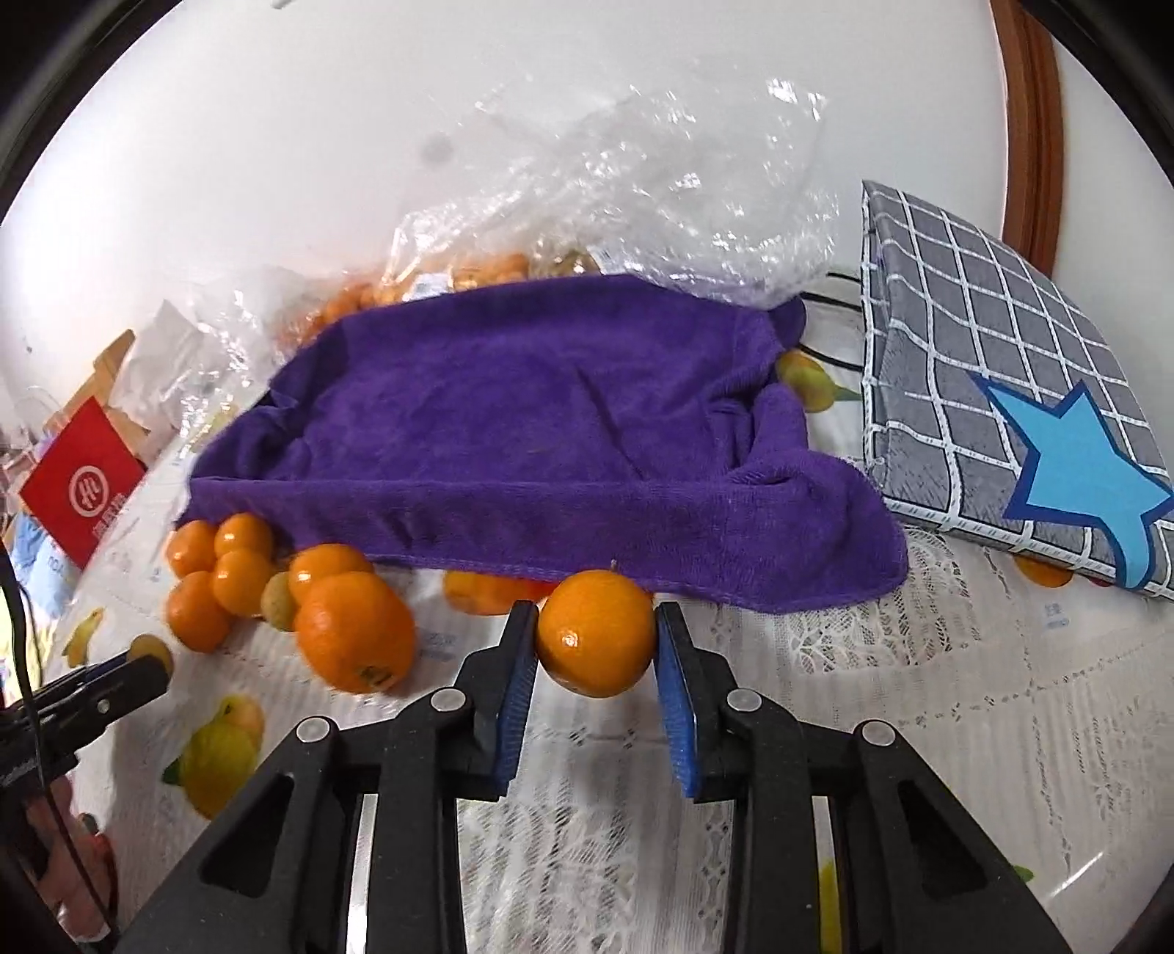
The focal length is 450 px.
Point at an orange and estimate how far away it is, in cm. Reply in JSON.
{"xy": [596, 632], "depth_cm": 10.1}
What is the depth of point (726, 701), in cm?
7.8
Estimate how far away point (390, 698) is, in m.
0.14
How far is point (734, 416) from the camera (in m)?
0.20
